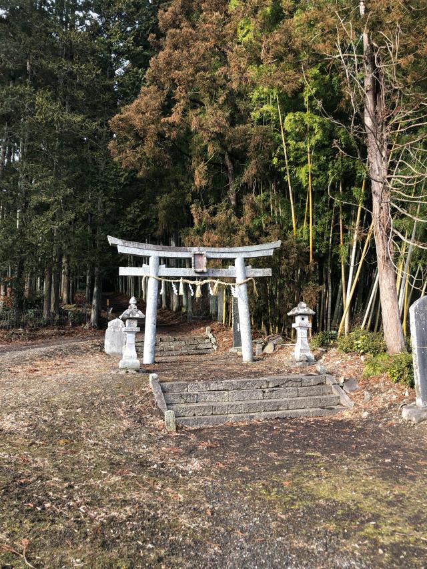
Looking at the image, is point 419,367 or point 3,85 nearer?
point 419,367

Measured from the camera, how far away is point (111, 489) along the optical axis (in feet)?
12.4

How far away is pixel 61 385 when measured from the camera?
712cm

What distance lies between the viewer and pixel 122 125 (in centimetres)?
1374

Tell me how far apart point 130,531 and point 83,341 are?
10.9 meters

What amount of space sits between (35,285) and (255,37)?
18.8 m

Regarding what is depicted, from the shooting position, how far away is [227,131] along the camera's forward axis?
483 inches

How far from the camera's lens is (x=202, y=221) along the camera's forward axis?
12.9m

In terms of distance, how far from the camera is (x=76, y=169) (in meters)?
16.1

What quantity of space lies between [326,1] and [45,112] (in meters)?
10.5

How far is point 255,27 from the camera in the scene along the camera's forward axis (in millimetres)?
10922

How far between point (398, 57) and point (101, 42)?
13.0m

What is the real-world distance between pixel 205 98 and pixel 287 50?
404 cm

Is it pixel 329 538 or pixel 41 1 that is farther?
pixel 41 1

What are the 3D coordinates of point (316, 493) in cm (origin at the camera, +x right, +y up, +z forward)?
(91, -184, 378)

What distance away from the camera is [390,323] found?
753 cm

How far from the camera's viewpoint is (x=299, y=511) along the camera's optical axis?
3467 millimetres

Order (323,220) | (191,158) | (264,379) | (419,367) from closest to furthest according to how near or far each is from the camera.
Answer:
(419,367), (264,379), (323,220), (191,158)

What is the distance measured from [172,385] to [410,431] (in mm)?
3454

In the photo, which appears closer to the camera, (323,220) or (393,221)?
(393,221)

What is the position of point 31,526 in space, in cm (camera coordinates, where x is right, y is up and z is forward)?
(-130, -174, 308)

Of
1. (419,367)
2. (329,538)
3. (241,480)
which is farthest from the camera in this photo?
(419,367)

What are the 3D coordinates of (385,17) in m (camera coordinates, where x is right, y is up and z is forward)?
(2.98, 4.62, 7.44)
